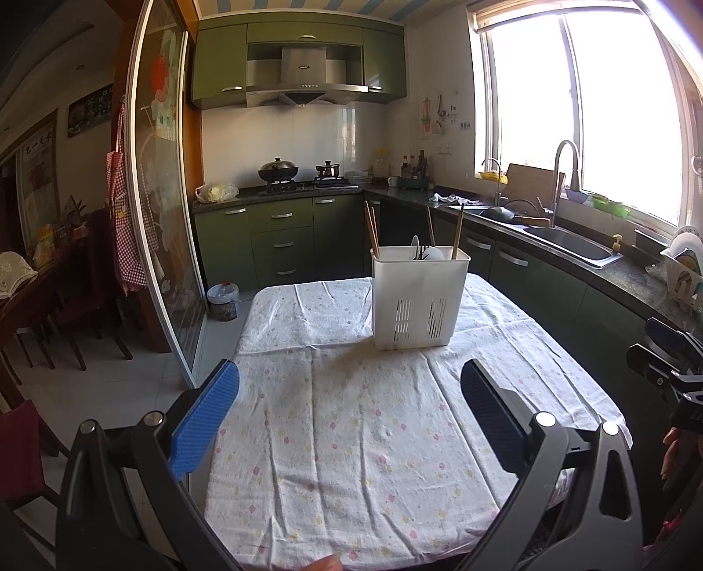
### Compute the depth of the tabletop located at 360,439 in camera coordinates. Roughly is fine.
1 ft

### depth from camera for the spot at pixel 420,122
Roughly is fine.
6 ft

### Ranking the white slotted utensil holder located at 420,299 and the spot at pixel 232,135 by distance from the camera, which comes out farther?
the spot at pixel 232,135

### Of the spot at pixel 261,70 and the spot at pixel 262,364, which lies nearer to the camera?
the spot at pixel 262,364

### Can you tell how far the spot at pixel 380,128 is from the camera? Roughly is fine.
8 ft

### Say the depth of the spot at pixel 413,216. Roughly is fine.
5 ft

